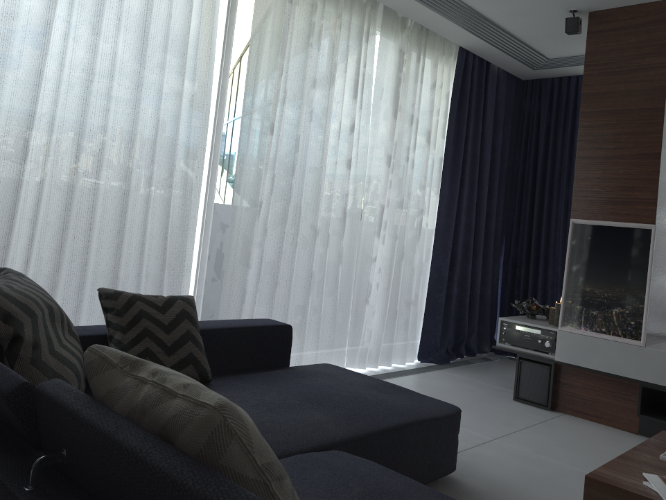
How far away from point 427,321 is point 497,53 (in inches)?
88.8

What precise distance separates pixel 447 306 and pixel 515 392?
1206 millimetres

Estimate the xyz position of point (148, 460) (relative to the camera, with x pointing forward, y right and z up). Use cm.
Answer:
(99, -29, -33)

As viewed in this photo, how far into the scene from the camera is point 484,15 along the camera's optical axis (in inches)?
161

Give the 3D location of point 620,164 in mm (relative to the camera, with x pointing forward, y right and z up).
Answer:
(3694, 1750, 523)

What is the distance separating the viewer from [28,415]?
132 centimetres

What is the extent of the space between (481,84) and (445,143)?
28.2 inches

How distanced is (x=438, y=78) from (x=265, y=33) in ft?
5.87

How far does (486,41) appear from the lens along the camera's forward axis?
4.62 meters

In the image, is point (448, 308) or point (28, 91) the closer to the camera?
point (28, 91)

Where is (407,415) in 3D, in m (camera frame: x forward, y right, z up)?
(2.41, 0.28, -0.63)

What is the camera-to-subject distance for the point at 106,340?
2.33 metres

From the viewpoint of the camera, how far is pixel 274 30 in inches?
138

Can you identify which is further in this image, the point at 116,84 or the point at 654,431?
the point at 654,431

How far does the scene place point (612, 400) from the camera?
3.70 m

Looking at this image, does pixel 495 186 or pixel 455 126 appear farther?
pixel 495 186

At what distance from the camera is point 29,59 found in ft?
8.52

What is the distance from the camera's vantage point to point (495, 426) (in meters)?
3.47

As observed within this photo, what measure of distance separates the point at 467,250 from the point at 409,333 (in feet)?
3.05

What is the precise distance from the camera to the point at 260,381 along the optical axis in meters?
2.60

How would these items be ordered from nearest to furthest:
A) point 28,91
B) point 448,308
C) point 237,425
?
1. point 237,425
2. point 28,91
3. point 448,308

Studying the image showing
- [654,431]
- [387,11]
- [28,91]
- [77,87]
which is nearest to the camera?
[28,91]

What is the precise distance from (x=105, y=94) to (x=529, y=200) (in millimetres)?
3930
